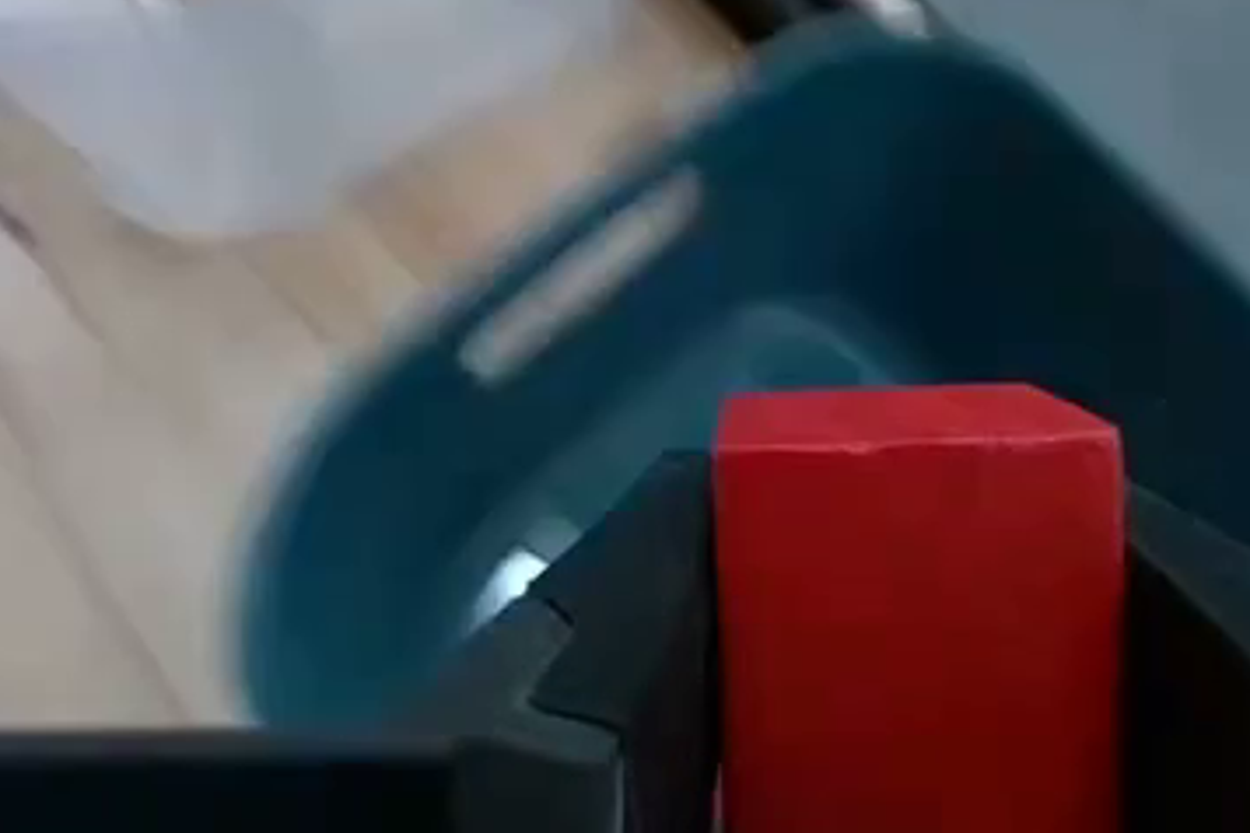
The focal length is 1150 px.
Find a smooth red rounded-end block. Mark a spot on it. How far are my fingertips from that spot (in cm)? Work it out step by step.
Where the fingertips would meet: pixel (909, 509), depth ≈ 10.9 cm
Smooth red rounded-end block: pixel (919, 505), depth ≈ 7.9 cm
Ahead = object depth − fingertip depth = 7.9 − 10.9 = -3.0 cm
Right of the fingertips ≈ -0.2 cm
Down from the fingertips ≈ -0.5 cm
Distance = √(ahead² + right² + down²) = √((-3.0)² + (-0.2)² + (-0.5)²) = 3.0 cm
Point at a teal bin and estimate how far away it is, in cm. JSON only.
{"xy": [887, 232], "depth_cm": 22.3}
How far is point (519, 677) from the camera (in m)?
0.064
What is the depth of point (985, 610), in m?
0.080
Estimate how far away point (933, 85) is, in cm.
18.8
